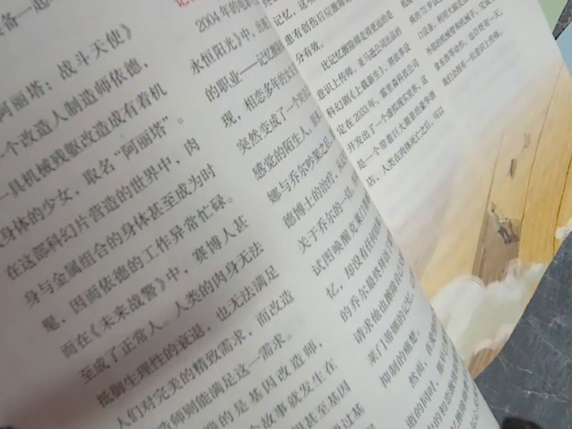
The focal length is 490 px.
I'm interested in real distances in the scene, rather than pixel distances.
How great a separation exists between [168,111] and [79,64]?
0.026 meters

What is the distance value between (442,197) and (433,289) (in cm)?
4.0

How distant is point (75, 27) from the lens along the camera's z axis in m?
0.123

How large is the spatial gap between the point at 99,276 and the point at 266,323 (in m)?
0.050

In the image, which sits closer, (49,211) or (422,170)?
(49,211)

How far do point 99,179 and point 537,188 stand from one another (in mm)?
236

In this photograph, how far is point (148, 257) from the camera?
5.38 inches

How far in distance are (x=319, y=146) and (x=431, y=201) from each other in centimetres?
9.4

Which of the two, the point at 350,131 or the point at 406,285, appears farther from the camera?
the point at 350,131

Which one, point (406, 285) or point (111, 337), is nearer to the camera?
point (111, 337)

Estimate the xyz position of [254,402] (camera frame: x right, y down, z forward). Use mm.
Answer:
(-10, 52, 152)

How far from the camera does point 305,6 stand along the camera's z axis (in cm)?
20.2

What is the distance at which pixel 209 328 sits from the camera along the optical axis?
145 millimetres

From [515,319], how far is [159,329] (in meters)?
0.197

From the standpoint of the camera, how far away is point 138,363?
14.3cm

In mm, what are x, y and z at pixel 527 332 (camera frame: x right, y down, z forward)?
(128, 57, 276)

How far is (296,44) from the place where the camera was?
0.200 metres

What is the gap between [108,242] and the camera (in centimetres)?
13.4

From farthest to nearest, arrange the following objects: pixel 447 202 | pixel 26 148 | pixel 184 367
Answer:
pixel 447 202 > pixel 184 367 > pixel 26 148

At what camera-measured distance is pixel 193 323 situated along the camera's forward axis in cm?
14.4

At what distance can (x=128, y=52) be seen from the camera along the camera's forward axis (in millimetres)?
127

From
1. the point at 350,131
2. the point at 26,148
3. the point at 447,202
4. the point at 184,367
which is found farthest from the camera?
the point at 447,202

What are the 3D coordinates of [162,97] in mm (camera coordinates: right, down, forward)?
(-34, -30, 131)
